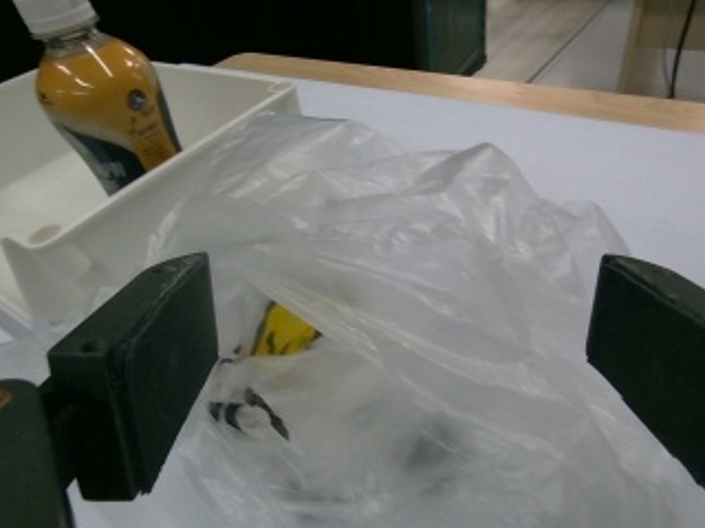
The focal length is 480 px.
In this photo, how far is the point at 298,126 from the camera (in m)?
0.262

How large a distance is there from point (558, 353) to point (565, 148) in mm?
195

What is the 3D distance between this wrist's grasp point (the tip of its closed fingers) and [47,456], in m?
0.076

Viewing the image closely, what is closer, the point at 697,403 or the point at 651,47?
the point at 697,403

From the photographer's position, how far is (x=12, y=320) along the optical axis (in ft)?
1.012

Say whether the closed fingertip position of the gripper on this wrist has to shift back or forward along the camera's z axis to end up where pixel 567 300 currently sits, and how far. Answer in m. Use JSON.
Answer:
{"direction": "forward", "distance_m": 0.137}

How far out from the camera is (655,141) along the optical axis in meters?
0.344

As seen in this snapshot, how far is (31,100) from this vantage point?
45.6 centimetres

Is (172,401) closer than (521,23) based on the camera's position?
Yes

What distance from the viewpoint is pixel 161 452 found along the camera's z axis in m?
0.076

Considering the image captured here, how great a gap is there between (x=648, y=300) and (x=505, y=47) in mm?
2614

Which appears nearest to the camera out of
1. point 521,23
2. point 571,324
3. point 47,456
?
point 47,456

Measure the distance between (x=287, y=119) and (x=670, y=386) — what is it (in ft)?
0.797

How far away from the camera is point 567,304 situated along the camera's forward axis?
247 mm

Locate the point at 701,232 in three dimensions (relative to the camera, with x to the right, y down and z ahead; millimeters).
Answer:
(203, -19, 267)

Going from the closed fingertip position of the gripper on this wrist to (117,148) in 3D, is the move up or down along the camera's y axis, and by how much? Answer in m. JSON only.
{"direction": "up", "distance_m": 0.069}

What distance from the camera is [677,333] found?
0.064m

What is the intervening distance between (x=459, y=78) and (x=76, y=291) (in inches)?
17.49

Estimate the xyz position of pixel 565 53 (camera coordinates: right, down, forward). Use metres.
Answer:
(0.979, -0.969, 2.144)

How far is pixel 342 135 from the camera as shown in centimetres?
26.3

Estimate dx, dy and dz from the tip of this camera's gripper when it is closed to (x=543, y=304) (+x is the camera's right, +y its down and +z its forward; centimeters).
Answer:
(8.7, 1.5, 13.8)

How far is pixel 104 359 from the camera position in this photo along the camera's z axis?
6.4 cm

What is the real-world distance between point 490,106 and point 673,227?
0.206m

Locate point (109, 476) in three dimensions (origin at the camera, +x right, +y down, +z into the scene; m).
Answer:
(-0.034, 0.030, 0.069)

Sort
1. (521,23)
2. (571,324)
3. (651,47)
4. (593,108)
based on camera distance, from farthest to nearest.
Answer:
(521,23) > (651,47) > (593,108) > (571,324)

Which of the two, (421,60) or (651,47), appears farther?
(421,60)

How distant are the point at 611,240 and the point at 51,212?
1.419 feet
